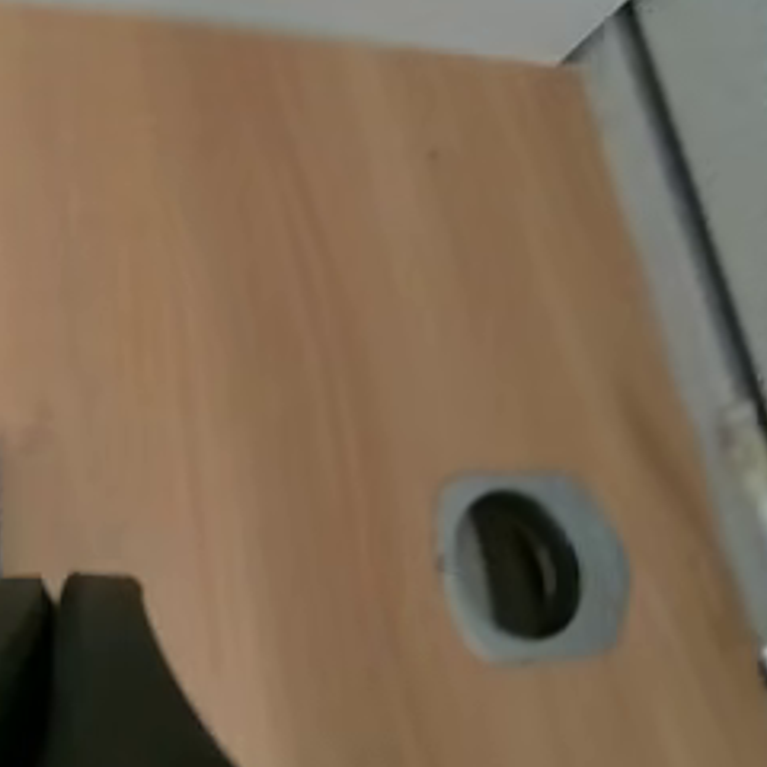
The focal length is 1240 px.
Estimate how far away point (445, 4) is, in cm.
51.5
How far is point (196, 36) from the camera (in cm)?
49.5
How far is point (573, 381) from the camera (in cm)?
49.5
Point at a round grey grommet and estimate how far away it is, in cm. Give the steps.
Pixel: (532, 560)
Edges: (525, 476), (539, 660)
Apparent size = √((539 − 525)² + (660 − 476)²) = 185 px
True size ≈ 6.7 cm
Distance = focal length × true size / apparent size = 1240 × 6.7 / 185 = 44.9 cm
